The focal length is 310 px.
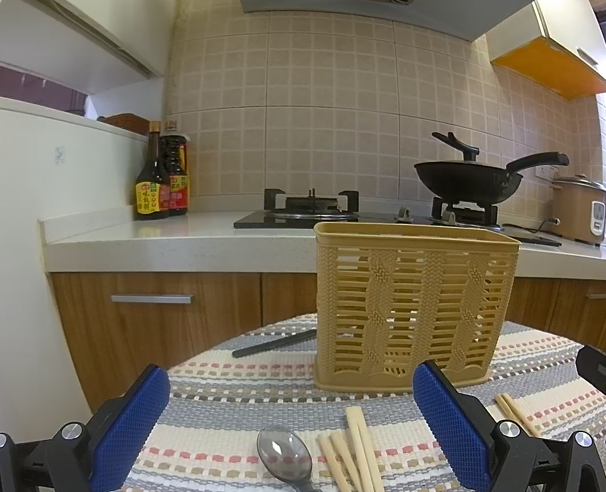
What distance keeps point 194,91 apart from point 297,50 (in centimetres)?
38.0

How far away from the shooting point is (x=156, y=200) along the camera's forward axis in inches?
28.37

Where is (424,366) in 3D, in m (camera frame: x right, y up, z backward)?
(0.045, -0.043, -0.099)

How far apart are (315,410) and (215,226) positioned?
0.397 metres

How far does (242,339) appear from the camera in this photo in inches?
13.97

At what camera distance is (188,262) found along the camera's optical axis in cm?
41.3

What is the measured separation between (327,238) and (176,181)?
0.715 m

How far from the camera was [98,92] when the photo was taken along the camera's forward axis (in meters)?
0.861

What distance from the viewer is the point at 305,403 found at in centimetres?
24.3

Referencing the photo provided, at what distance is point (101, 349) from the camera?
17.67 inches

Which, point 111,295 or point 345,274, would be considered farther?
point 111,295

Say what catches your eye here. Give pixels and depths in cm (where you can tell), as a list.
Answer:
- clear spoon (286, 454)
- upright tan basket (411, 305): 23.6 cm

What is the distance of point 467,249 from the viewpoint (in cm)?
22.3

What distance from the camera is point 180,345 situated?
451mm

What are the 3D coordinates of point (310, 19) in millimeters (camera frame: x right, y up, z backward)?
(35, 834, -889)

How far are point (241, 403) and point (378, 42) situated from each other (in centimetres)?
116.6

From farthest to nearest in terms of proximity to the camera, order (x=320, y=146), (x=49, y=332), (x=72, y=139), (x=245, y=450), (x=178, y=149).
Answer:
(x=320, y=146), (x=178, y=149), (x=72, y=139), (x=49, y=332), (x=245, y=450)

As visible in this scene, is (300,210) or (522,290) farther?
(300,210)
